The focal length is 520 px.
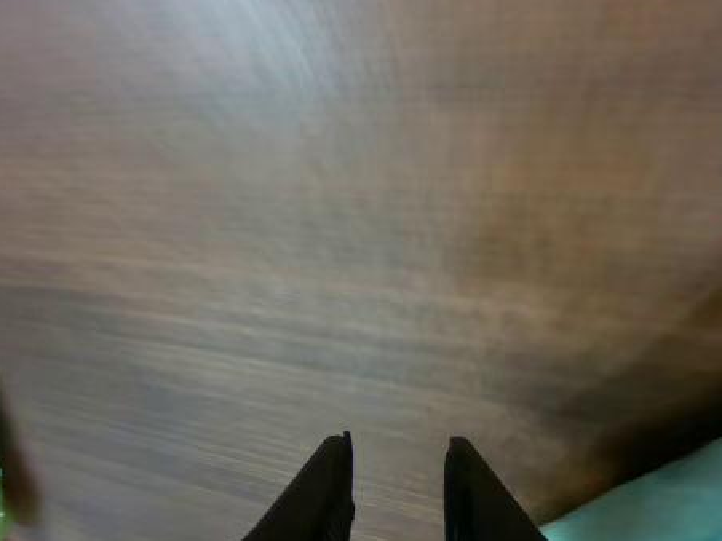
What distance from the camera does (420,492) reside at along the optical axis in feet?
0.49

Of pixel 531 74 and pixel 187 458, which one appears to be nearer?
pixel 531 74

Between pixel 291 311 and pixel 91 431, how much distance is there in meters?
0.12

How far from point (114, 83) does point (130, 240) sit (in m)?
0.04

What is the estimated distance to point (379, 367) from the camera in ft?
0.44

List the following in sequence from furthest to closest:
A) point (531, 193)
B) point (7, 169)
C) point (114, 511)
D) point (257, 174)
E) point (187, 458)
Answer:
point (114, 511), point (187, 458), point (7, 169), point (257, 174), point (531, 193)

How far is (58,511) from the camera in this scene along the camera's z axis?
256 mm

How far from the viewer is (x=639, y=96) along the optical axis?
0.08m

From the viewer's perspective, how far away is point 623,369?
0.351 ft

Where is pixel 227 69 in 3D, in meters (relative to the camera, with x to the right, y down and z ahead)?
(-0.028, -0.043, 0.114)

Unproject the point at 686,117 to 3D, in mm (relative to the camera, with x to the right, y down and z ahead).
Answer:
(55, -26, 83)

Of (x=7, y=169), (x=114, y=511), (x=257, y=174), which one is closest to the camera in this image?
(x=257, y=174)

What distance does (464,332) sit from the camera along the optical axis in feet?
0.39

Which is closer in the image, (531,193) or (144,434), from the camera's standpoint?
(531,193)

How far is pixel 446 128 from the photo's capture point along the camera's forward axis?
0.10 m

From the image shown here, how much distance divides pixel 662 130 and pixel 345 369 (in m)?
0.09

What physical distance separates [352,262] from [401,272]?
1.2 cm

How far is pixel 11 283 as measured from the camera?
183mm

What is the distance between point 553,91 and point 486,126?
13 mm

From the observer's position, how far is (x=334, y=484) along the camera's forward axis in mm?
74

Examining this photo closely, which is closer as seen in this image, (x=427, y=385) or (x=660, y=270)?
(x=660, y=270)

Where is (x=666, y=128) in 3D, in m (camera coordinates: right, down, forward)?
(0.052, -0.024, 0.084)

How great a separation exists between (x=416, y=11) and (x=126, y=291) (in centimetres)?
11.7
